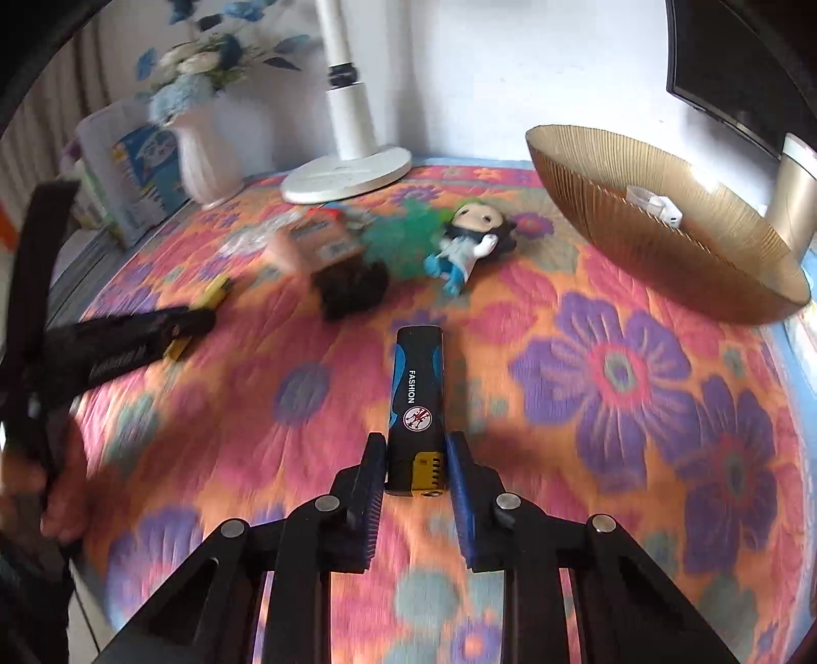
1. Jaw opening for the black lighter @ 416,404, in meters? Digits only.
0.021
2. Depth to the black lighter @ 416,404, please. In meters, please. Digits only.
0.123
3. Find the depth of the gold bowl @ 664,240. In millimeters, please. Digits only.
98
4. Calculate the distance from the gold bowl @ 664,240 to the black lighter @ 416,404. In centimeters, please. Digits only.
13.3
